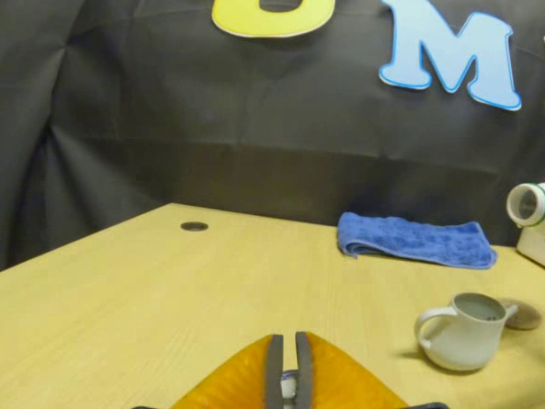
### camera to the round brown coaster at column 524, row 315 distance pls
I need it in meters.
roughly 0.287 meters

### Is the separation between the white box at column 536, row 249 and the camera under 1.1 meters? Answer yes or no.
yes

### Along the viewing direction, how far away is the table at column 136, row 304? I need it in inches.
roughly 12.1 inches

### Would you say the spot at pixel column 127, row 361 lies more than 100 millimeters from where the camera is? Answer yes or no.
yes

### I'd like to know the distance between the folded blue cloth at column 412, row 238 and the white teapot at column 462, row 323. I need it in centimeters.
roughly 36.5 centimeters

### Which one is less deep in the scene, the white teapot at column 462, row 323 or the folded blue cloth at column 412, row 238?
the white teapot

